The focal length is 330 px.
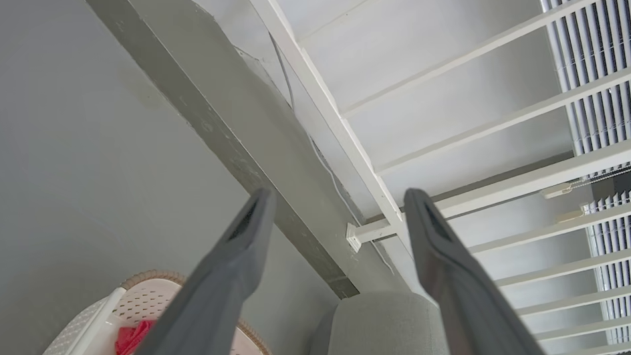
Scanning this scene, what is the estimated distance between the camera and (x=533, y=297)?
116.4 cm

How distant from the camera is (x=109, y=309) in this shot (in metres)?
0.314

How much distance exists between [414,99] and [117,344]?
36.20 inches

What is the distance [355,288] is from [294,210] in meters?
0.325

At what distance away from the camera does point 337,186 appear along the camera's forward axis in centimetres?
110.6

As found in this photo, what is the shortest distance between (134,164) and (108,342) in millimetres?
282

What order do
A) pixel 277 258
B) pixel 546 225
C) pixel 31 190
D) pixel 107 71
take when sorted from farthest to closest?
1. pixel 546 225
2. pixel 277 258
3. pixel 107 71
4. pixel 31 190

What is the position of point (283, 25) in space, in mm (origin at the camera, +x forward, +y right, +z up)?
(695, -69, 321)

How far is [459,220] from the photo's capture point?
1.177 m

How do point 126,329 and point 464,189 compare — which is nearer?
point 126,329

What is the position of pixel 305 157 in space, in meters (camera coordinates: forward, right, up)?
(0.972, -0.031, 0.060)

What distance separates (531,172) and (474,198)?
0.509 ft

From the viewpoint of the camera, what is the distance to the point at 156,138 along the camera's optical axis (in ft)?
2.068

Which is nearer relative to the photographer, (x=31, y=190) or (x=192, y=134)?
(x=31, y=190)

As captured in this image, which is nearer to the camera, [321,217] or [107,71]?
[107,71]

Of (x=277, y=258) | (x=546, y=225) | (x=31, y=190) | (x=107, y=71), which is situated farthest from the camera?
(x=546, y=225)

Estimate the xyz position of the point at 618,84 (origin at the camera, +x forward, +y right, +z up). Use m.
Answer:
(0.689, 0.680, 0.210)

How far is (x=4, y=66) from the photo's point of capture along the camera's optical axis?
445 millimetres

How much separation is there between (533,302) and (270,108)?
3.882 ft

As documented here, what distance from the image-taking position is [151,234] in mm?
547

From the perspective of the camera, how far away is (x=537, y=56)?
861mm

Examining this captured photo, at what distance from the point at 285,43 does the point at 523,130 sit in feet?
2.533

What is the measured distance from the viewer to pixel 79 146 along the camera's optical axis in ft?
1.634
